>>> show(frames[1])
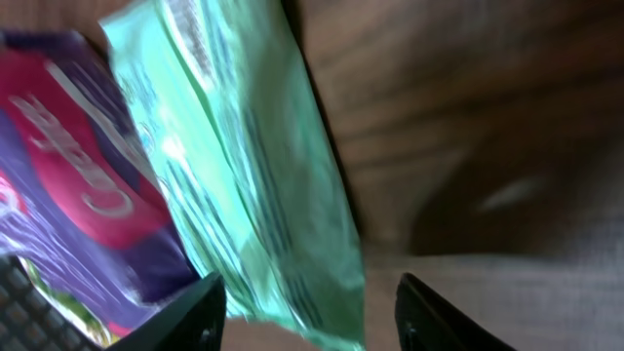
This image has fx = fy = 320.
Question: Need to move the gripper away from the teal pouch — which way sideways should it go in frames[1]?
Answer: right

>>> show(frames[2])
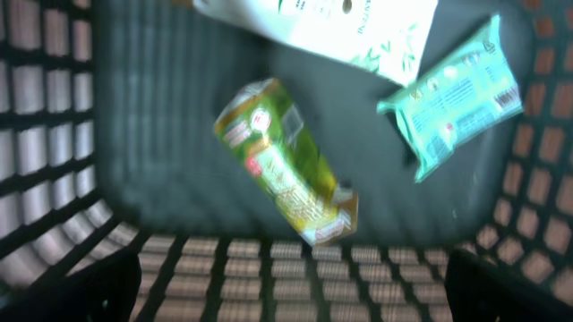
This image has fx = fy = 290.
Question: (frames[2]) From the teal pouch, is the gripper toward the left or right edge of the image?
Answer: left

